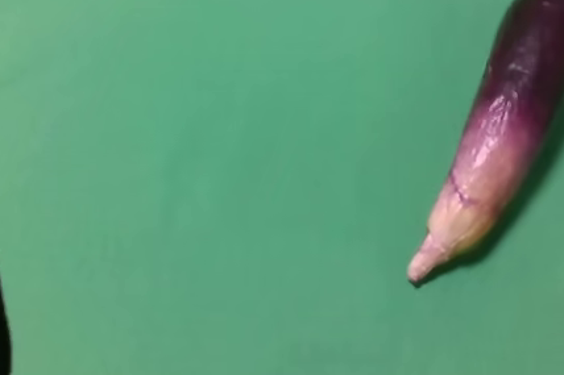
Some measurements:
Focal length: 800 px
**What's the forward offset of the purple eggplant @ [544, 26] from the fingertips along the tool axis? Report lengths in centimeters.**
That'd be 25.6cm.

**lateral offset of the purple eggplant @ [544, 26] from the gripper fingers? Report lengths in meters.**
That's 0.111m right.

